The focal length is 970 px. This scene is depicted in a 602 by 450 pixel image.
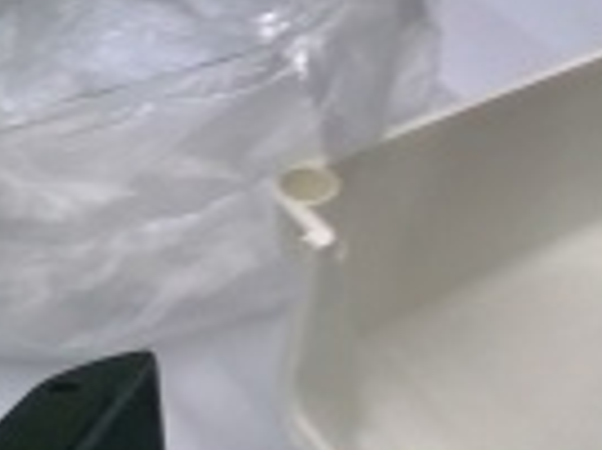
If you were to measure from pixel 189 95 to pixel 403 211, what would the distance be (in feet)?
0.262

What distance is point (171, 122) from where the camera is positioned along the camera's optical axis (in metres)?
0.278

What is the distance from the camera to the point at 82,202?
286mm

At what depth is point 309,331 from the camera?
277 millimetres

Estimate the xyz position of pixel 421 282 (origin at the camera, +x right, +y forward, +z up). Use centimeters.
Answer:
(4.3, 34.1, -2.1)

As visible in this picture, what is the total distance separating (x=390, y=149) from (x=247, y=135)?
45 mm

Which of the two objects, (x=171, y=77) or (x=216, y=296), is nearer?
(x=171, y=77)

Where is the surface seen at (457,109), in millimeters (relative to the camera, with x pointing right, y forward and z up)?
(50, 308, 36)

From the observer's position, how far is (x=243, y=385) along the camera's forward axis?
0.330 meters

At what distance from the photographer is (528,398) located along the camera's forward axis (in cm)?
32.0

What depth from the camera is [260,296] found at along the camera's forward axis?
1.130 feet

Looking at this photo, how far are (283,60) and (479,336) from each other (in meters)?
0.128

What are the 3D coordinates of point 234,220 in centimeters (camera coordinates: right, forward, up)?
(-2.1, 32.4, 0.1)

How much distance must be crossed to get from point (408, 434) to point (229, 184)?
0.323 feet

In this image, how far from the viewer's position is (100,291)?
1.039 ft

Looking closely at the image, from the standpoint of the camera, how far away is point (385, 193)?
0.307m

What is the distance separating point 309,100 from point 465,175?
0.074 metres

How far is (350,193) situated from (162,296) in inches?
2.94

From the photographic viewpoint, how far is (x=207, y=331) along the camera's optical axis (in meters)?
0.350
